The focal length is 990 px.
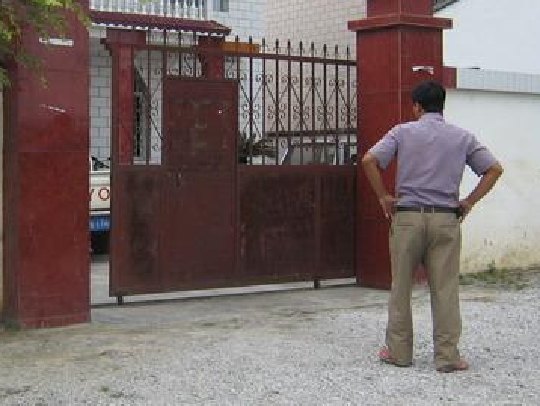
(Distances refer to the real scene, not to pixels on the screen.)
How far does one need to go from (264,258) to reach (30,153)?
2.63 metres

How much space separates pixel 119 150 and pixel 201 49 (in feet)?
3.65

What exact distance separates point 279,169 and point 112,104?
1773 mm

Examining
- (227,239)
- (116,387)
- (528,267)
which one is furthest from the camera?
(528,267)

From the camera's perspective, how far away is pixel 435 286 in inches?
239

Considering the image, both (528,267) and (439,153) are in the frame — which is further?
(528,267)

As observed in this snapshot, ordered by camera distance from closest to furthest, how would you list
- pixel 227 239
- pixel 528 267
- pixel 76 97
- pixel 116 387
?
1. pixel 116 387
2. pixel 76 97
3. pixel 227 239
4. pixel 528 267

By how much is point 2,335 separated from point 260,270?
263 cm

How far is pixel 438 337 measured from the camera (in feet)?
20.0

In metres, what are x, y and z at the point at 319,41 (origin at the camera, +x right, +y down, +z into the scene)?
(1.06, -3.53, 21.89)

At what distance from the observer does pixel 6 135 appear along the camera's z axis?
6831 millimetres

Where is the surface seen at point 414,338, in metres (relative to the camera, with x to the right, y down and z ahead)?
(0.91, 0.87, 6.64)

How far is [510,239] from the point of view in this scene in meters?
9.95

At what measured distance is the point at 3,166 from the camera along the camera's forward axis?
22.5 feet

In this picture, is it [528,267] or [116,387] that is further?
[528,267]

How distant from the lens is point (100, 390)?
5544 millimetres

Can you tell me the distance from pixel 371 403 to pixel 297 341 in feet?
4.70

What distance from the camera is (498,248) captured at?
9851 mm

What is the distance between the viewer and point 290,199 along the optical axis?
877cm

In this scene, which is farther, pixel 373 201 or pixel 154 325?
pixel 373 201

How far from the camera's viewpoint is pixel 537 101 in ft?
33.4

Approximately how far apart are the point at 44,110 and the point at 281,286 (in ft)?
10.8

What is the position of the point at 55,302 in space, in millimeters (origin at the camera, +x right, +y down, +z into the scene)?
(-1508, 703, 6917)
